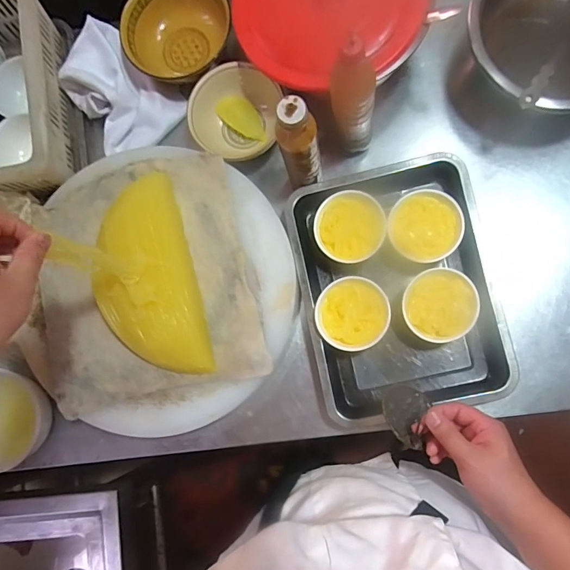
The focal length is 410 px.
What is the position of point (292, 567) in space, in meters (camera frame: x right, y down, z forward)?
(0.007, 0.217, 0.288)

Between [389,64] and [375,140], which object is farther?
[375,140]

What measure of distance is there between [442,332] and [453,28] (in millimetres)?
525

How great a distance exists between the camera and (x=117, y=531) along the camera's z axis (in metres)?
0.664

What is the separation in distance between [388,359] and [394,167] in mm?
310

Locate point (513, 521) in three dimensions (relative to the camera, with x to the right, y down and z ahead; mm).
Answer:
(233, 240, 372)

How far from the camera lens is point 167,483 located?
1.413 meters

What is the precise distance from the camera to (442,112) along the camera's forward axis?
72.7 cm

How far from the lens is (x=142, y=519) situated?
0.820m

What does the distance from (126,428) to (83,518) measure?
211 millimetres

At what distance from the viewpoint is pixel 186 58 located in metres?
0.806

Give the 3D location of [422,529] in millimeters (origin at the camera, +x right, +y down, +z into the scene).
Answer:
(116, 206, 312)

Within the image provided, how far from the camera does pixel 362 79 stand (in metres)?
0.548

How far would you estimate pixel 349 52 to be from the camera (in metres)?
0.504

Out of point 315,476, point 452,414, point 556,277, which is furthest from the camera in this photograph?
point 556,277

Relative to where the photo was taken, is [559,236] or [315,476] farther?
[559,236]

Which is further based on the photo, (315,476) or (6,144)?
(6,144)

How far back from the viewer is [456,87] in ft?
2.621

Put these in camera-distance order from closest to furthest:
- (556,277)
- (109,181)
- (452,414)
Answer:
(452,414), (556,277), (109,181)

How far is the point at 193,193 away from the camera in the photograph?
27.35 inches

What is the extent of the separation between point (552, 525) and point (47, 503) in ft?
2.520

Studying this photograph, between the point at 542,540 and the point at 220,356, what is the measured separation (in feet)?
1.541

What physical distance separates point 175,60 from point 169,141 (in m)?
0.146
